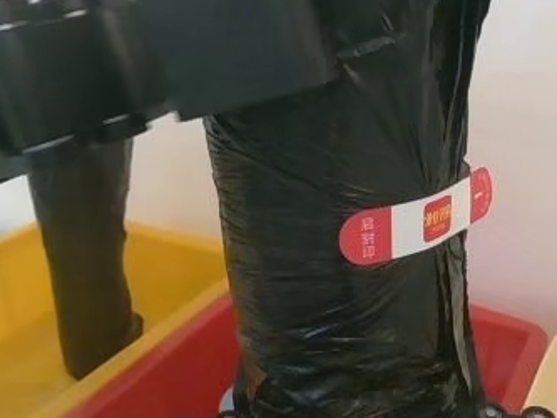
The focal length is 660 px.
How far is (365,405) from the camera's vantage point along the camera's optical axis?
12.7 cm

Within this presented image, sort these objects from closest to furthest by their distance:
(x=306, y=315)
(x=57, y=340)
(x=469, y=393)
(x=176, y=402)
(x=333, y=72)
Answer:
(x=333, y=72), (x=306, y=315), (x=469, y=393), (x=176, y=402), (x=57, y=340)

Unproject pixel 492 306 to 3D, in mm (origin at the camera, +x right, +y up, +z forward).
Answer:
(133, -61, 398)

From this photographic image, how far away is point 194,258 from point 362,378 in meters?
0.327

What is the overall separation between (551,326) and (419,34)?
0.330 metres

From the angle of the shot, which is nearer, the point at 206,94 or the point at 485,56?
the point at 206,94

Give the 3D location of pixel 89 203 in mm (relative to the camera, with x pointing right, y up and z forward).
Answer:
(-100, 3, 360)

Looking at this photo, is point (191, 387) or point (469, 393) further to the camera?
point (191, 387)

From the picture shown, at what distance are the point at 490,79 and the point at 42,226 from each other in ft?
0.853

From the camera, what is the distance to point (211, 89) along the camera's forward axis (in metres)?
0.101

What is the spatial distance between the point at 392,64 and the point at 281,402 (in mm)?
71

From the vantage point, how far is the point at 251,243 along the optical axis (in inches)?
4.74

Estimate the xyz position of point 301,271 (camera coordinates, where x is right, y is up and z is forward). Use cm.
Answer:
(0.4, -1.1, 11.7)

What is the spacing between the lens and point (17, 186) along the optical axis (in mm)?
586

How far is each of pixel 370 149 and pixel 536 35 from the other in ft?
0.903

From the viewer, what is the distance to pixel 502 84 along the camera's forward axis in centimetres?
35.6

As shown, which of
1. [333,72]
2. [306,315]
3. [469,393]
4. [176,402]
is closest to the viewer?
[333,72]

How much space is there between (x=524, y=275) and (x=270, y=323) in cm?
29.6

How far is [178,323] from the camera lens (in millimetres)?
353

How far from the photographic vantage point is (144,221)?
52.0 centimetres

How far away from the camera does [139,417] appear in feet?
1.033

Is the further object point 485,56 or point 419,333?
point 485,56

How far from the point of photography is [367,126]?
4.10 inches
